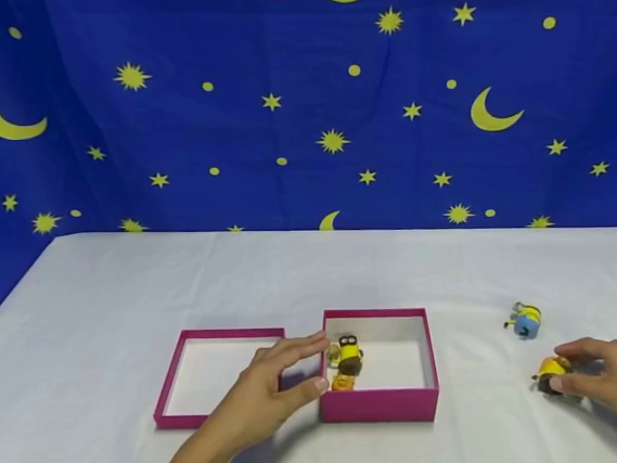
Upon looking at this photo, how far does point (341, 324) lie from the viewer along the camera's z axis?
1.954ft

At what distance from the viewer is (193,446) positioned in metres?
0.430

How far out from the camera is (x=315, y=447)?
1.682 ft

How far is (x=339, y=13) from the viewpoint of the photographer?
597 millimetres

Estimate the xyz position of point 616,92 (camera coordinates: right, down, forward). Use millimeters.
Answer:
(399, -200, 630)

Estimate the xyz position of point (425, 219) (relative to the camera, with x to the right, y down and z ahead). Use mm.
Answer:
(182, -21, 784)

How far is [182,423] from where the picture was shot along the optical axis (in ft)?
1.779

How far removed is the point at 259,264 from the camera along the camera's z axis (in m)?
0.755

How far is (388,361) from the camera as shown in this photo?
1.907ft

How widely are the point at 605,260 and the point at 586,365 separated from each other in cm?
22.6

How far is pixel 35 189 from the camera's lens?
764mm

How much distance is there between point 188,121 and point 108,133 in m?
0.106

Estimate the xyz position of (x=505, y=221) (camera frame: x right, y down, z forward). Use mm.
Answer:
(304, -18, 771)

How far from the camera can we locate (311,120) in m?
0.698

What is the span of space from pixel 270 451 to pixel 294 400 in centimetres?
8.5

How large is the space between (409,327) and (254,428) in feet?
0.740

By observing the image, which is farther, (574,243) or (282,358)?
(574,243)

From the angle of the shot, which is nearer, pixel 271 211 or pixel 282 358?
pixel 282 358

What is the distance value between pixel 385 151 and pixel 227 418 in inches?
17.47

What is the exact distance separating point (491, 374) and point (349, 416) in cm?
17.0
